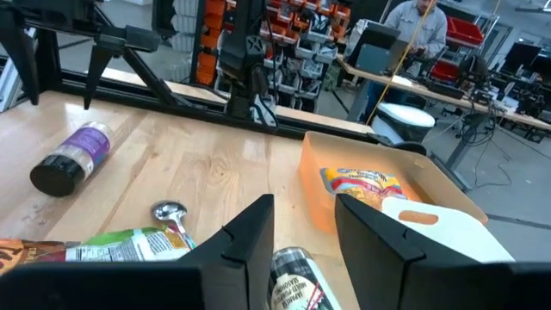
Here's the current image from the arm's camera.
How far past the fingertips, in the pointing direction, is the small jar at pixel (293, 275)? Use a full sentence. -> Along the tool axis, the small jar at pixel (293, 275) sits beyond the tool tip by 0.095 metres.
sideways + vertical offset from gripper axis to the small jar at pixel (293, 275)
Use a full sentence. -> To center the small jar at pixel (293, 275) on the tool axis, the gripper moves 0.003 metres to the right and 0.127 metres down.
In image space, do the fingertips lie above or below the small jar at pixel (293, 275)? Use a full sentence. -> In the picture, the fingertips are above the small jar at pixel (293, 275).
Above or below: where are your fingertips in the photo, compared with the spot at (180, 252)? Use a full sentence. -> In the photo, the fingertips are above the spot at (180, 252).
